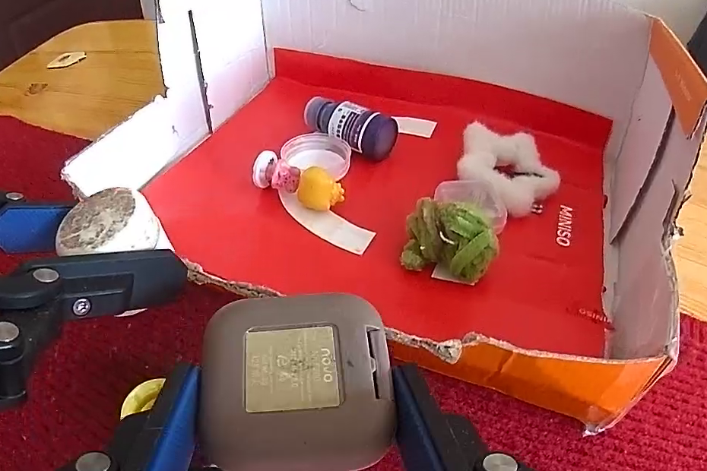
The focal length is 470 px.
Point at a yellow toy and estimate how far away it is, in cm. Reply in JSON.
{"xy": [318, 187], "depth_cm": 23.7}
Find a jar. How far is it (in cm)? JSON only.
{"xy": [106, 222], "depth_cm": 13.9}
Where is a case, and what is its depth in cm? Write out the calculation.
Position in the image: (296, 385)
Edges: (201, 391), (391, 380)
Size in pixels = sqrt((391 - 201)**2 + (391 - 380)**2) = 190 px
Actual size ~ 4.6 cm
Distance = focal length * actual size / size in pixels = 470 * 4.6 / 190 = 11.4 cm
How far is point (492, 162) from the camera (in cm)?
24.8
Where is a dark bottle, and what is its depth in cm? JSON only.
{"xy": [348, 124], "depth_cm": 26.9}
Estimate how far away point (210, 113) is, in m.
0.311
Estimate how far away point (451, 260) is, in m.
0.195
